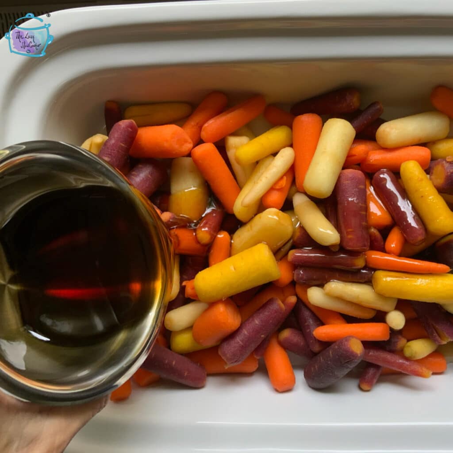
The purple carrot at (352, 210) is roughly 1.8cm across.
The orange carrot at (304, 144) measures 1.6cm across.
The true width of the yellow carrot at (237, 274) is 2.2cm.
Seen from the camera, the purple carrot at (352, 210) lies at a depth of 43.4cm.
